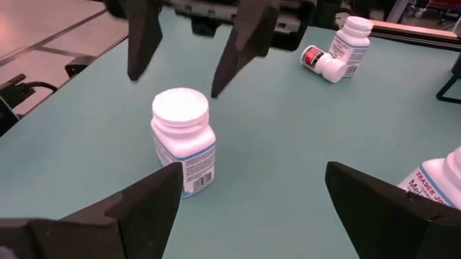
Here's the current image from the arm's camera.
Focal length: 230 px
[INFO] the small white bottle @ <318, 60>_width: 3 centimetres
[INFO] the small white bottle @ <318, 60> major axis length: 7 centimetres
